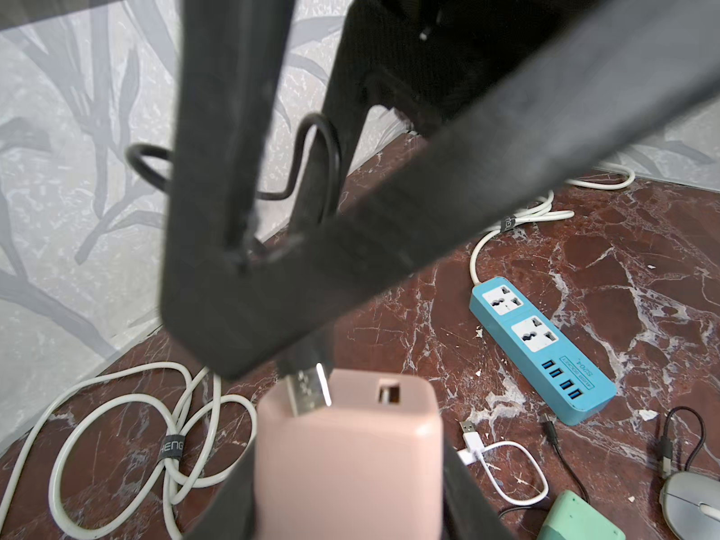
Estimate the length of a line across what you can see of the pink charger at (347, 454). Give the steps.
Physical size ≈ 3.8 cm
Edges: (256, 454), (441, 454)
Apparent size = 441 − 256 = 185 px
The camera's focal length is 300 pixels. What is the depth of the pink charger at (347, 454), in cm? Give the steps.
Depth = focal length × physical size ÷ apparent size = 300 × 3.8 ÷ 185 = 6.2 cm
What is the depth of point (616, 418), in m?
0.291
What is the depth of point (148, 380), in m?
0.414
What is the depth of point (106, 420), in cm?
38.4
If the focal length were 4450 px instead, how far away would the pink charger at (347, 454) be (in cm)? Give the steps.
Depth = focal length × physical size ÷ apparent size = 4450 × 3.8 ÷ 185 = 91.4 cm
